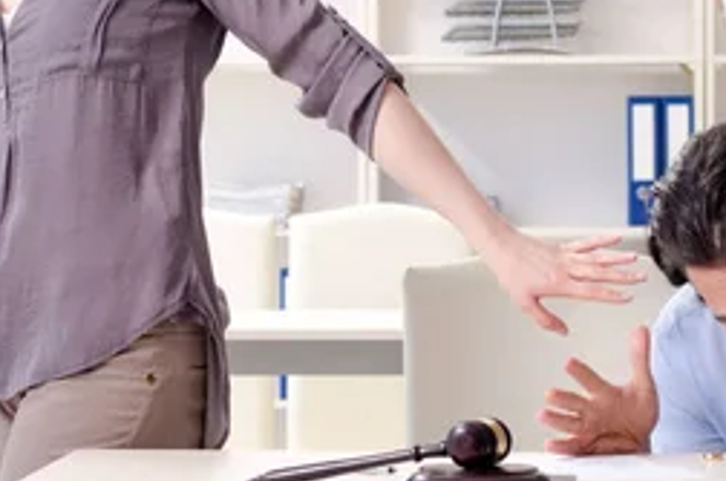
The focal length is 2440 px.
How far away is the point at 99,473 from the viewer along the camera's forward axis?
207 centimetres

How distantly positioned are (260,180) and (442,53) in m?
0.55

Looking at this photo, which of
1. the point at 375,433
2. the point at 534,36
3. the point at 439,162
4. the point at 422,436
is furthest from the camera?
the point at 534,36

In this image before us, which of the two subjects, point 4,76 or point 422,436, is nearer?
point 4,76

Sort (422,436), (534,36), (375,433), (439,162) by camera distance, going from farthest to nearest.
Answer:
(534,36), (375,433), (422,436), (439,162)

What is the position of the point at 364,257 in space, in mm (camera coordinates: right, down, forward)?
(3, 32, 4562)

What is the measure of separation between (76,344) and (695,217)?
58 cm

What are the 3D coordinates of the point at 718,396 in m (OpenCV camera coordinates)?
(0.36, 0.16, 2.43)

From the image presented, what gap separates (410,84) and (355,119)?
3.79 m

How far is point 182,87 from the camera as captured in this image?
2.26 meters

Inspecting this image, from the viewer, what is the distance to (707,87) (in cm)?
566

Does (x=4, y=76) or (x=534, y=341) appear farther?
(x=534, y=341)

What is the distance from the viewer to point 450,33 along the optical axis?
576 centimetres

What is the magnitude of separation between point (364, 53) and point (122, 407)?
15.3 inches

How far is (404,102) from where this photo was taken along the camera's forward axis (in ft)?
7.22

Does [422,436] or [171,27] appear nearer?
[171,27]

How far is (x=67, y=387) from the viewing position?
222 cm

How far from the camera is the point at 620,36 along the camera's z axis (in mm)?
5955

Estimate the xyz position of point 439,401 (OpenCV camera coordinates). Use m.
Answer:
(0.08, 0.18, 2.68)

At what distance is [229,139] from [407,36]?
510 millimetres

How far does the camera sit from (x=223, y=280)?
4.76 m

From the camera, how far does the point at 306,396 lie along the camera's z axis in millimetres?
4553

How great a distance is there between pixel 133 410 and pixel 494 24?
142 inches
